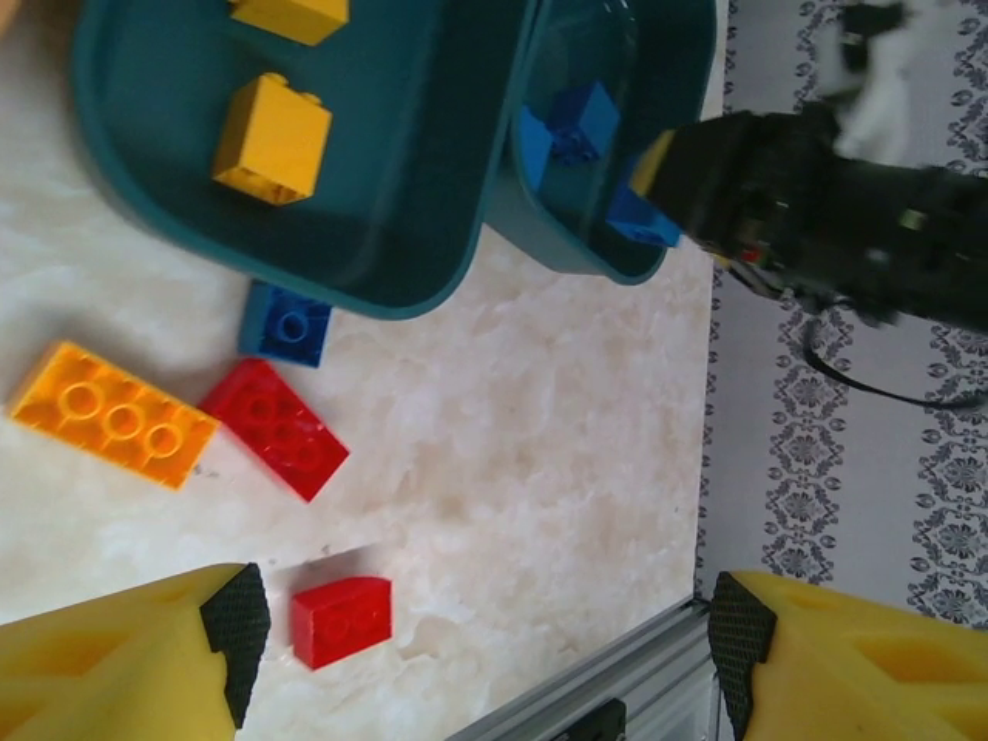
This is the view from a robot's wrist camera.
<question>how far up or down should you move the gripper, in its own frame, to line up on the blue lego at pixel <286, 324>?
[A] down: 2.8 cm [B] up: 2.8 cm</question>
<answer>[A] down: 2.8 cm</answer>
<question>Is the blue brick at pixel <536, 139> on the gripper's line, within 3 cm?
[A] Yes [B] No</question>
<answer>[B] No</answer>
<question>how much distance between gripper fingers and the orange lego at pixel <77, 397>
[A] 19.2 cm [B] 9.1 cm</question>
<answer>[A] 19.2 cm</answer>
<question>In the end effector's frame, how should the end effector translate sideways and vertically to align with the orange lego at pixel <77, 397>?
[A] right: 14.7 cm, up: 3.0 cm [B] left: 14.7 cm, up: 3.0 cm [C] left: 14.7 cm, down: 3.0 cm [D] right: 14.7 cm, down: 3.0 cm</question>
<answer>[C] left: 14.7 cm, down: 3.0 cm</answer>
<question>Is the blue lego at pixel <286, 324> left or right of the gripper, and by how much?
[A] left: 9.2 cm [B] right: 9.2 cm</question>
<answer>[A] left: 9.2 cm</answer>
